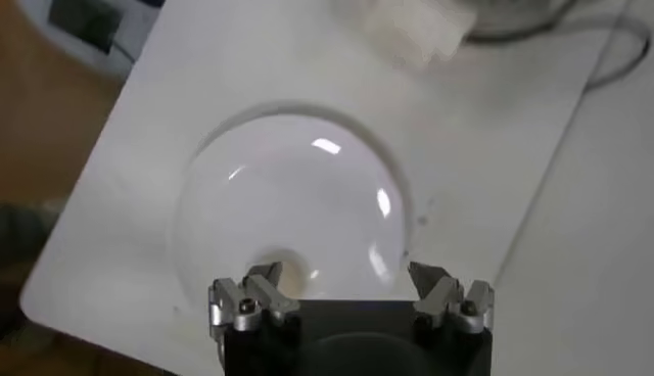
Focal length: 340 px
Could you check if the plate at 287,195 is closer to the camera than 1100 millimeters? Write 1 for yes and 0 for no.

1

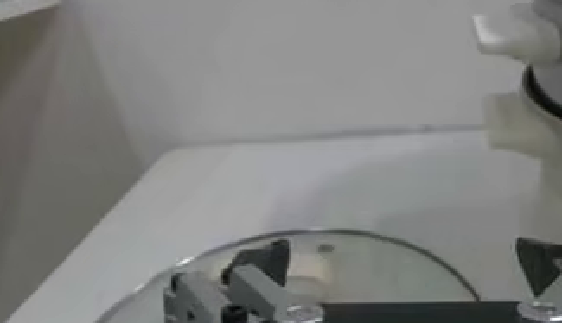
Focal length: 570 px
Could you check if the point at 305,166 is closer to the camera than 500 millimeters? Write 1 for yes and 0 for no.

0

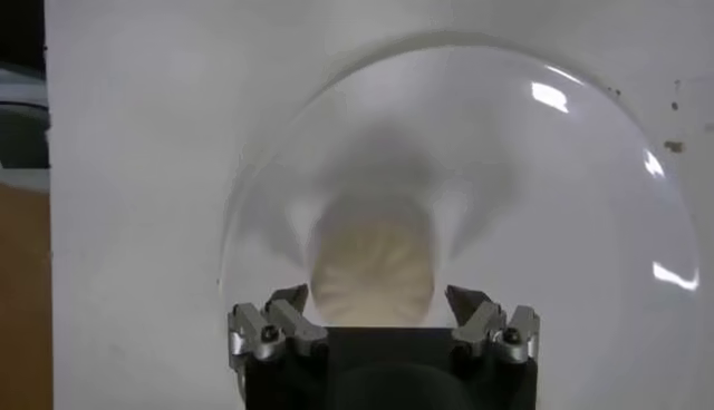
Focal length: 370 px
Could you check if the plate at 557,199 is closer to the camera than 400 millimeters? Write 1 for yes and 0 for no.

1

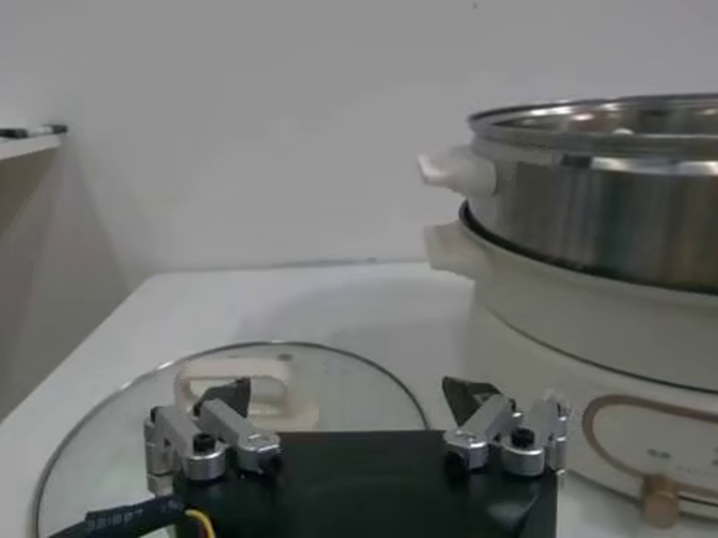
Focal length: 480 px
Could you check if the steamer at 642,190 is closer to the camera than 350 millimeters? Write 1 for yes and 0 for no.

1

